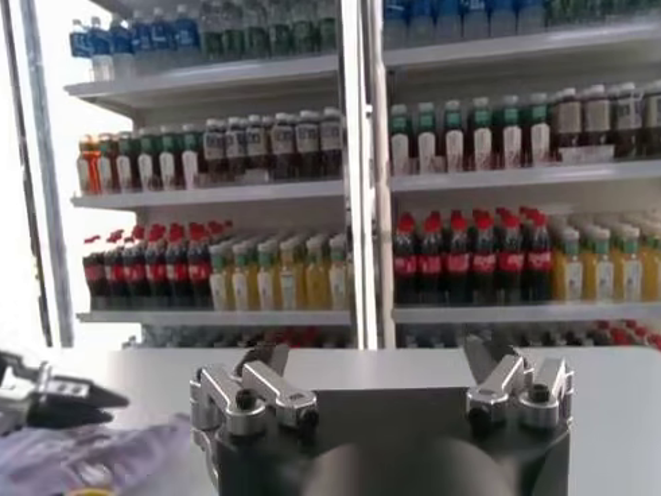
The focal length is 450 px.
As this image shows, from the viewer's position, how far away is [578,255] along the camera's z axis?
3.545ft

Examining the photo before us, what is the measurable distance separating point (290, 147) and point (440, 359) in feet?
2.69

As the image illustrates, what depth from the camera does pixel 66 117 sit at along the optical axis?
2.11m

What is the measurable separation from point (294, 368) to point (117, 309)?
96.2cm

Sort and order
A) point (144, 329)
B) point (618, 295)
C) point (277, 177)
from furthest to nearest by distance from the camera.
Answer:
1. point (144, 329)
2. point (277, 177)
3. point (618, 295)

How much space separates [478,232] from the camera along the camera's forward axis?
3.736ft

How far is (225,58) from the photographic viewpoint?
1335 mm

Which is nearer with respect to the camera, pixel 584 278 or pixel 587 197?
pixel 584 278

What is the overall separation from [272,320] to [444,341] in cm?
51.0

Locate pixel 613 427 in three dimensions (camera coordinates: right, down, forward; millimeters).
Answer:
(291, 185, 432)

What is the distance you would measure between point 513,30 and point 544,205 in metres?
0.53

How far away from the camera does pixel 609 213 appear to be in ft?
4.30

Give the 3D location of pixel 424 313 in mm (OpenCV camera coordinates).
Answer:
(249, 172, 1161)

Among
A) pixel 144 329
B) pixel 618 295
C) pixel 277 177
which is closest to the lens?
pixel 618 295

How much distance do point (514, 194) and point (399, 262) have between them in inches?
19.74

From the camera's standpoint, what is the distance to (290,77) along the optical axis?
1292mm

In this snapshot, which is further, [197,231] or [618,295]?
[197,231]

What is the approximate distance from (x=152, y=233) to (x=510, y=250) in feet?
3.61

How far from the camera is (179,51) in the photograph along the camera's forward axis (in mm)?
1347

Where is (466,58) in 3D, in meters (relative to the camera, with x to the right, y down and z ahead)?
(0.351, -0.488, 1.130)

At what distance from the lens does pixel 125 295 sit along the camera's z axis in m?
1.42

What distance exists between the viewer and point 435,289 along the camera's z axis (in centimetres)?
117.9
